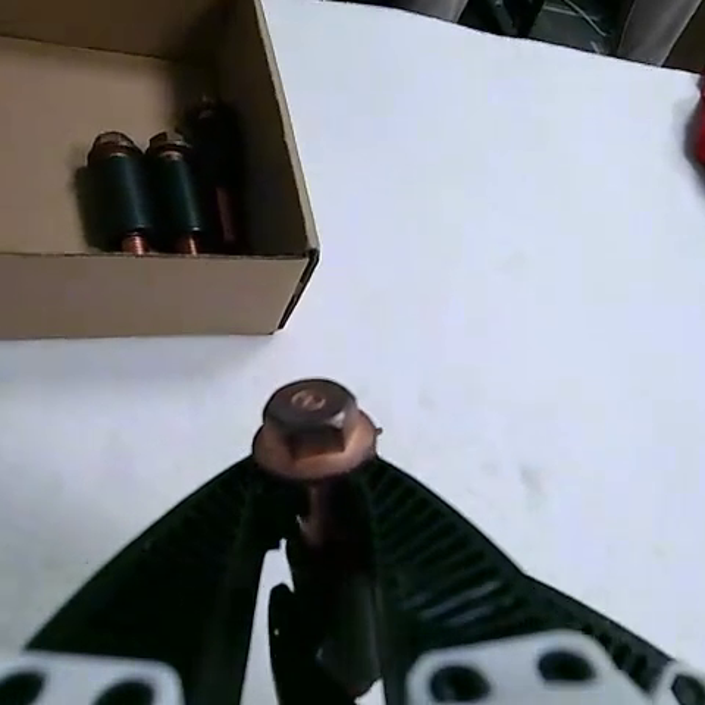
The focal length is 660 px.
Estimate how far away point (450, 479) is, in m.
0.26
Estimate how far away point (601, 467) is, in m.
0.28
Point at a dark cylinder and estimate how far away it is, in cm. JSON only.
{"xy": [116, 160], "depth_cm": 25.5}
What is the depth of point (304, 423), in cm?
11.6
